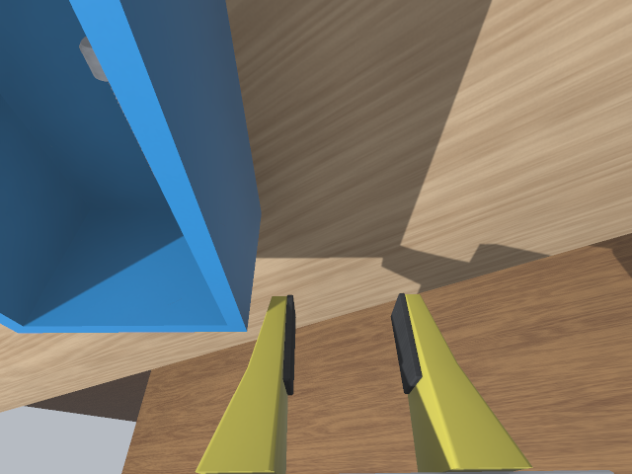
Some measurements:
Find the distance between the surface at (510, 93) and the camera.

The depth of the surface at (510, 93) is 98 mm.

Which is the far one, the bin @ (99, 182) or the surface at (498, 87)?

Looking at the bin @ (99, 182) and the surface at (498, 87), the one further back is the bin @ (99, 182).

From the camera, how far is the surface at (569, 44)?

The surface at (569, 44) has a depth from the camera of 87 mm.

Quick one: depth of the surface at (606, 428)?

The distance between the lens and the surface at (606, 428) is 353 mm.

At what distance from the camera does the surface at (54, 131) appear?

The depth of the surface at (54, 131) is 102 mm.

